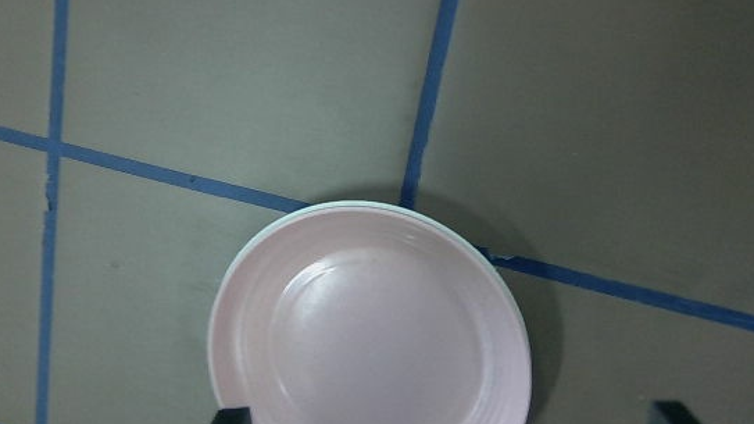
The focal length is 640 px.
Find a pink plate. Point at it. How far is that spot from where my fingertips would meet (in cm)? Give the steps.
Where the fingertips would meet: pixel (445, 420), depth ≈ 16.0 cm
Pink plate: pixel (368, 335), depth ≈ 41.8 cm
Ahead = object depth − fingertip depth = 41.8 − 16.0 = 25.8 cm
Right of the fingertips ≈ -3.0 cm
Down from the fingertips ≈ 3.8 cm
Total distance = √(ahead² + right² + down²) = √(25.8² + (-3.0)² + 3.8²) = 26.3 cm
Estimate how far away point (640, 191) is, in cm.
37.2
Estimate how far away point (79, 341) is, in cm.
47.0
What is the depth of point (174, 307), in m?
0.45
